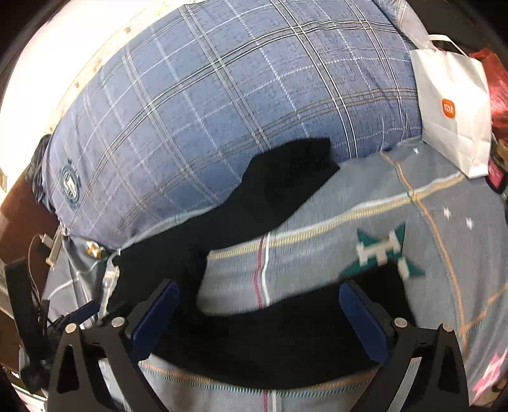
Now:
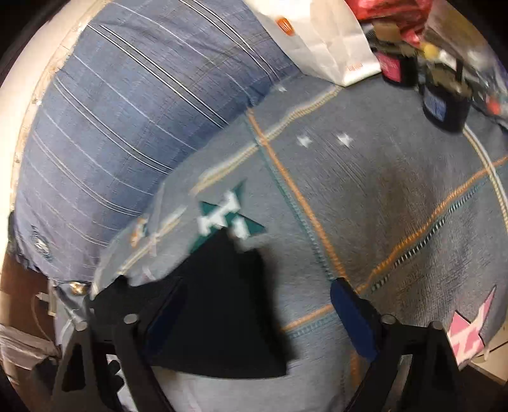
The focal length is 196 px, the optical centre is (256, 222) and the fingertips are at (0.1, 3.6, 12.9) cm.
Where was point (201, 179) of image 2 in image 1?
[358, 207]
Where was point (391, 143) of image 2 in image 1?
[495, 237]
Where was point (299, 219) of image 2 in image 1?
[447, 277]
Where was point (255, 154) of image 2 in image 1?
[408, 204]
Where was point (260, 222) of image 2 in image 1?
[420, 268]
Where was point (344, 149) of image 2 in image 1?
[469, 231]
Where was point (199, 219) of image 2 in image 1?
[357, 247]
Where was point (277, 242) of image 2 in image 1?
[431, 290]
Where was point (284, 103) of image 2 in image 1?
[426, 168]
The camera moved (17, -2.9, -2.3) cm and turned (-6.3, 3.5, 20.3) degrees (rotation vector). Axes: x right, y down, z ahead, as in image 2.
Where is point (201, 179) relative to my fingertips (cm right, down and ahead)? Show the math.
In image 1: (358, 207)
Lens distortion: significant, but it mostly cancels in the depth
With the camera's turn undone = (358, 207) rotated by (6.3, -3.5, -20.3) degrees = (331, 154)
Shift in x = 331 - 201 = 130 px
Pixels from centre = 331 - 256 = 75 px
Depth = (focal length * move right - pixels from centre * move ahead) / shift = (196 * 17 - 75 * (-2.3)) / 130 = (3332 - (-172.5)) / 130 = 3504.5 / 130 = 27.0 cm
Right of the camera ≈ -8.0 cm
Down from the camera ≈ -6.2 cm
From the fingertips = (right, down, depth) - fingertips = (-8.0, -6.2, 27.0) - (0.1, 3.6, 12.9) = (-8.1, -9.8, 14.1) cm
Between the fingers? no
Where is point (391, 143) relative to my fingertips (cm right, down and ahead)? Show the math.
In image 1: (495, 237)
Lens distortion: too large to triangulate
Estimated depth ≈ 14.5 cm
Right of the camera ≈ 13.0 cm
Down from the camera ≈ -7.6 cm
From the fingertips = (right, down, depth) - fingertips = (13.0, -7.6, 14.5) - (0.1, 3.6, 12.9) = (12.9, -11.2, 1.6) cm
Between the fingers? no
